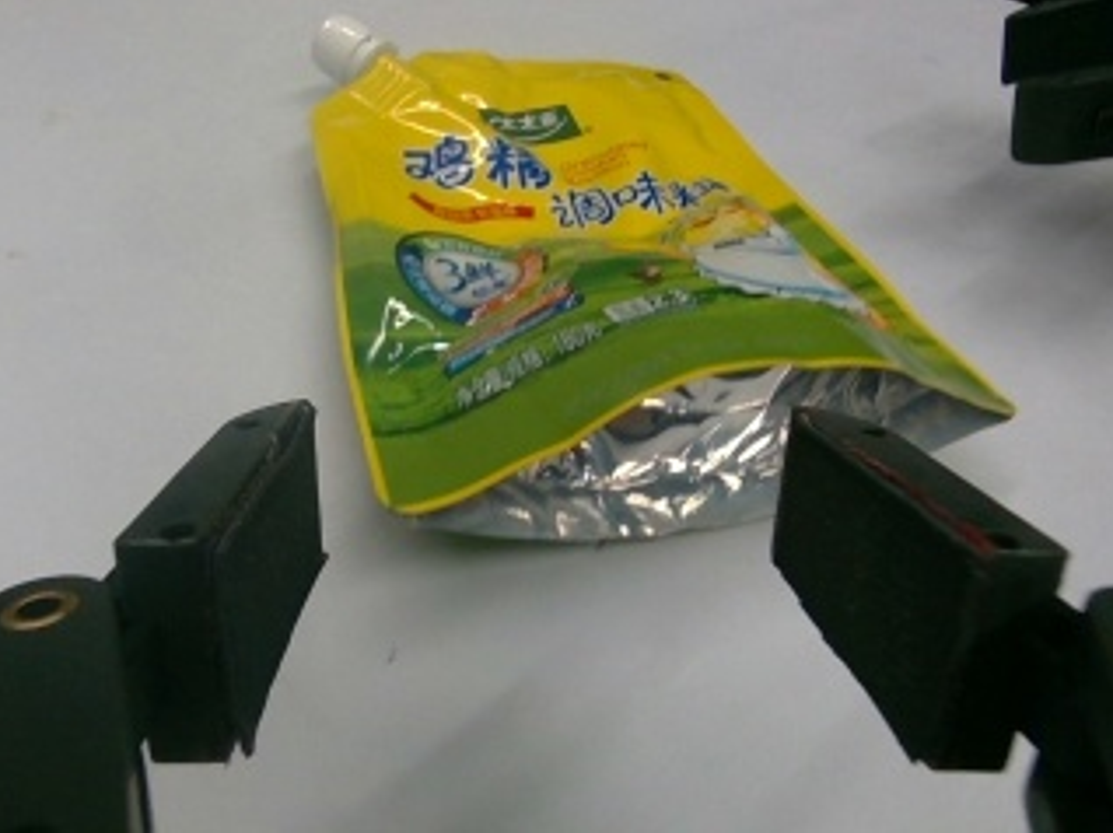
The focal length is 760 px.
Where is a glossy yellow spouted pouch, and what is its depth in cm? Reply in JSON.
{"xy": [607, 299], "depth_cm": 16.3}
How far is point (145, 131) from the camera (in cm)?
24.7
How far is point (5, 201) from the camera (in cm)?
22.0
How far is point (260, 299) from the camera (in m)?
0.204
